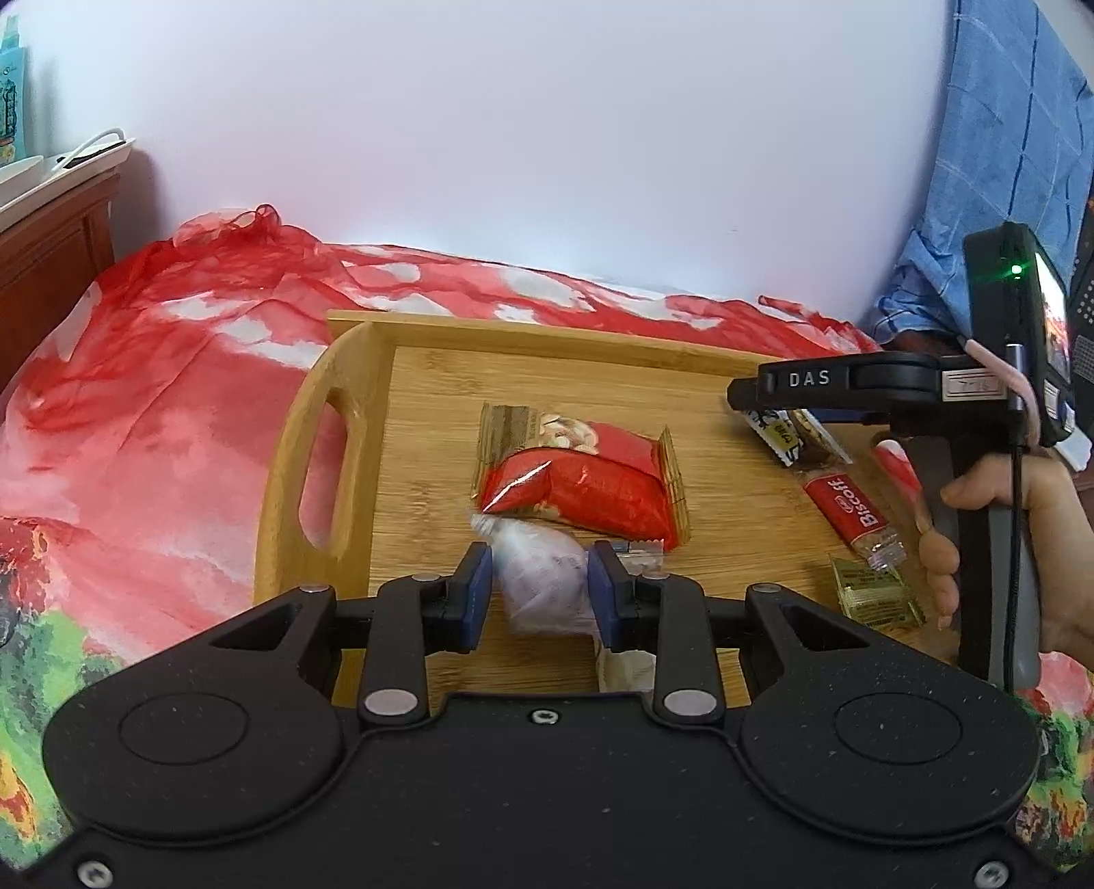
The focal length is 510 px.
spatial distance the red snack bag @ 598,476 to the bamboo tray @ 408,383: 13 cm
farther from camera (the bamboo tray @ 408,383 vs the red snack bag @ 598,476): The bamboo tray
